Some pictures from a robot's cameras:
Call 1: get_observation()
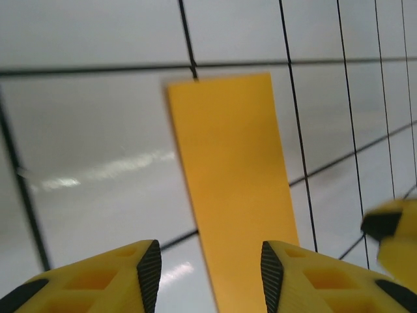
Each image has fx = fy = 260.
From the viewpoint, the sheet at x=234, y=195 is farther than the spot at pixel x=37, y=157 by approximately 68 mm.
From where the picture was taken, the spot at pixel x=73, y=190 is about 119 mm away.
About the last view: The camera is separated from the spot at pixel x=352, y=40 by 284 mm.
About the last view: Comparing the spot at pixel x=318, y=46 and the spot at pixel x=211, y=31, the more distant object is the spot at pixel x=318, y=46.
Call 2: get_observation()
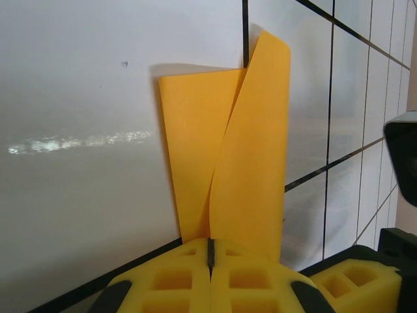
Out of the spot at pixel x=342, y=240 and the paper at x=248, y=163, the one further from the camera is the spot at pixel x=342, y=240.
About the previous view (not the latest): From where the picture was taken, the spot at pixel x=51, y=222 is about 114 mm away.
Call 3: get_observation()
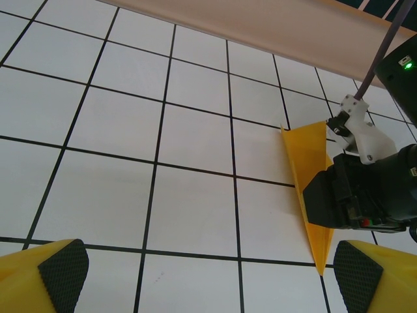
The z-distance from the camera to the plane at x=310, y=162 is 353 mm.
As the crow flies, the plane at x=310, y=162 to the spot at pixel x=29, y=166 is 335 mm.
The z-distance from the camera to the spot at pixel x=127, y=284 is 227 mm.
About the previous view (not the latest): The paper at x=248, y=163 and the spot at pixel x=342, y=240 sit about 185 mm from each other.
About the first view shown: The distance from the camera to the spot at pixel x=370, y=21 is 313 mm.
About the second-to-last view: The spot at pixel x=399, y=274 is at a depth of 100 mm.
